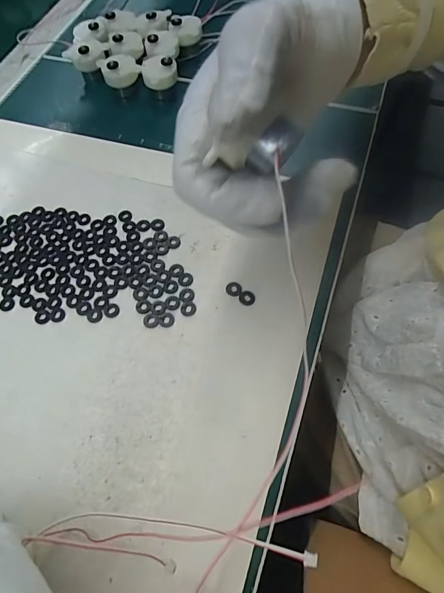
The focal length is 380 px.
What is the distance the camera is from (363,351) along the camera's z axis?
1.166ft

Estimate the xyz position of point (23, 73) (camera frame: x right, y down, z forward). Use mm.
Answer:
(-207, -232, 382)

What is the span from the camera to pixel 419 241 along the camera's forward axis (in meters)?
0.385

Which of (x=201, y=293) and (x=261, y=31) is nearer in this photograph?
(x=261, y=31)

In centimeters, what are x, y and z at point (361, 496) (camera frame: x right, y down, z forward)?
(11.8, 17.0, 33.0)

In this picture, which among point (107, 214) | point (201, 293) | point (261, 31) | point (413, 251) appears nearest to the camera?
point (261, 31)

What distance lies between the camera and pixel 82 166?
0.320 meters

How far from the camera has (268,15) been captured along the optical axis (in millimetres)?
121

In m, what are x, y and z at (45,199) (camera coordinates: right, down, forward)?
(-0.145, -0.079, 0.302)

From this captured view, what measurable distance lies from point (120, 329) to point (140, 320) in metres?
0.015

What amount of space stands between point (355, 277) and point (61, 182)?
0.292 m

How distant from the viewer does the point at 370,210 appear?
1142 millimetres

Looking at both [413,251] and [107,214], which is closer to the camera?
[107,214]

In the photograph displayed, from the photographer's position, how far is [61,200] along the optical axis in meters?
0.302

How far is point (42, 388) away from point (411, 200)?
1.133 m

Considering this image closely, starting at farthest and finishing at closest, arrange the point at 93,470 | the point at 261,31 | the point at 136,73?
1. the point at 136,73
2. the point at 93,470
3. the point at 261,31

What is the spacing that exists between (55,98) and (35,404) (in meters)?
0.300

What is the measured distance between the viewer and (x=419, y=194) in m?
1.087

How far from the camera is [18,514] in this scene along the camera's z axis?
20.3 centimetres

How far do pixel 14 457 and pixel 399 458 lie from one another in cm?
27.3

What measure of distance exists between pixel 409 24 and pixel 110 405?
285 mm

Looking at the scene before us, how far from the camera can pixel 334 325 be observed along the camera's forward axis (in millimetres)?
382

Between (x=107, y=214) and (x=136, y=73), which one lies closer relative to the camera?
(x=107, y=214)
